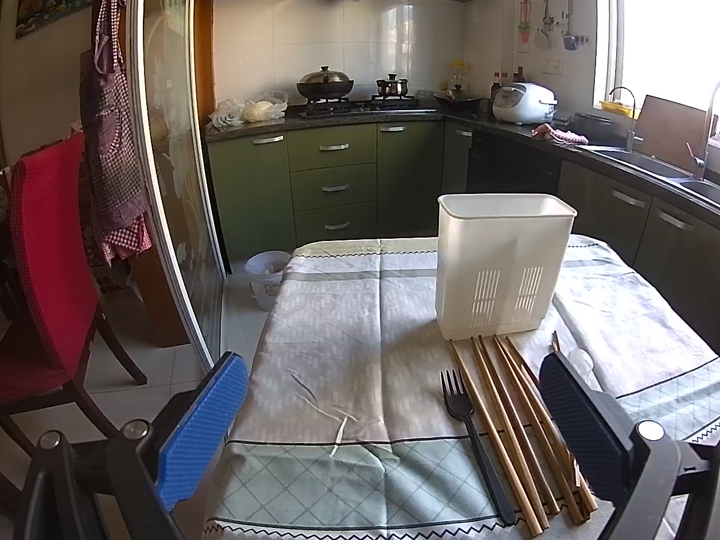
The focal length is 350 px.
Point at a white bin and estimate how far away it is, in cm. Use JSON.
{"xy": [502, 246], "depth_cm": 33.9}
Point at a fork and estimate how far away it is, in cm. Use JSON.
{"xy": [457, 399], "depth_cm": 32.1}
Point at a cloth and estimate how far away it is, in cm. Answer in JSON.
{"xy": [387, 531], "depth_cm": 20.8}
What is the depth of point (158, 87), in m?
0.772
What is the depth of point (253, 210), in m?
1.724
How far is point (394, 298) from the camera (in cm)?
47.5
